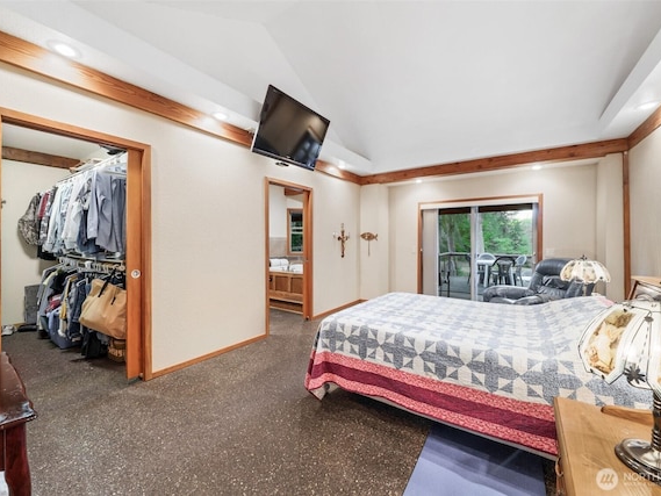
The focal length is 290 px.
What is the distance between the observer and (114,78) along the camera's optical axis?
7.63 ft

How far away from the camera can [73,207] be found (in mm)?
2920

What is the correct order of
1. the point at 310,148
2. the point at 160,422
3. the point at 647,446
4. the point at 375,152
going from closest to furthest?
the point at 647,446, the point at 160,422, the point at 310,148, the point at 375,152

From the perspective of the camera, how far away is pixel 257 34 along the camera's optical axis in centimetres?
310

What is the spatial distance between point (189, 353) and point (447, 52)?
4050 mm

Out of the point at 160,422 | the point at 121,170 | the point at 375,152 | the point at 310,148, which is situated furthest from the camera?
the point at 375,152

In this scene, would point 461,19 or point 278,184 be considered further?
point 278,184

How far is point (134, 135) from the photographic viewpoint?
8.25 feet

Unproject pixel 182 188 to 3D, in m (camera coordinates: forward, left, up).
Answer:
(2.87, 1.46, 0.59)

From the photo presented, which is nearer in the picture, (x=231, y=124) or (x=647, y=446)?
(x=647, y=446)

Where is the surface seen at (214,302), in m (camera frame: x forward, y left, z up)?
(3.18, 1.27, -0.60)

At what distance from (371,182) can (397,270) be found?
5.94ft

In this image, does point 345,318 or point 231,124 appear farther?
point 231,124

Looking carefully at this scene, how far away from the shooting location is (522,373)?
1.63m

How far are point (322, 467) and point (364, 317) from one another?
3.46 feet

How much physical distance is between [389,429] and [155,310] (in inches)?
88.1

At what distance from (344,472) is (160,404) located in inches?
60.6

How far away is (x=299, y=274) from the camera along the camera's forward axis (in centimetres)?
515

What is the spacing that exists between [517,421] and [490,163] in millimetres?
3975

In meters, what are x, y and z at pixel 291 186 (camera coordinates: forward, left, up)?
(4.11, 0.56, 0.87)

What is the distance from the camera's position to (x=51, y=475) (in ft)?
5.27

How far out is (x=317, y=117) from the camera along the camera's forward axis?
346cm

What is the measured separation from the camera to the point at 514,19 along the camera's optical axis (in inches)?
100
